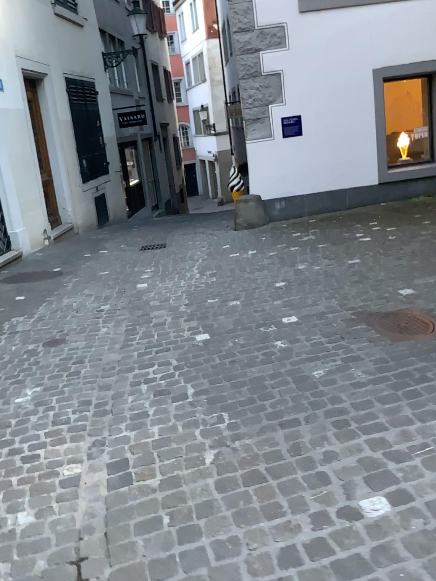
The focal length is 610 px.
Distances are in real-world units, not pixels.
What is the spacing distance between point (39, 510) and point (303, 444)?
1.06m

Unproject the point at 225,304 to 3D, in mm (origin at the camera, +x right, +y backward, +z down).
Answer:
(59, -4686, 108)

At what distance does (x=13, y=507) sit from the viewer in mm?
2365

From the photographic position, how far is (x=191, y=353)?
376 cm

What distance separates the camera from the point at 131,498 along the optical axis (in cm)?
234

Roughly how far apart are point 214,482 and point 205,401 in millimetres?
724

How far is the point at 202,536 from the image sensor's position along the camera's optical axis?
2058 millimetres

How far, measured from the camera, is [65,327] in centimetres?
469

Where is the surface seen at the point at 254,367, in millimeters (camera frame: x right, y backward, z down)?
(199, -3376, 422)

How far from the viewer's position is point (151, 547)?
2.05 metres

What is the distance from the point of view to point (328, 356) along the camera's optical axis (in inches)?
132

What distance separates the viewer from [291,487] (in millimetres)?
2239

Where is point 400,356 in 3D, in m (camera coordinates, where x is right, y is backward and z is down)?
(0.94, -3.19, 0.34)

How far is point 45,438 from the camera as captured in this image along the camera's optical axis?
2.89m

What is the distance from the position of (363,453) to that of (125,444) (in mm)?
1042
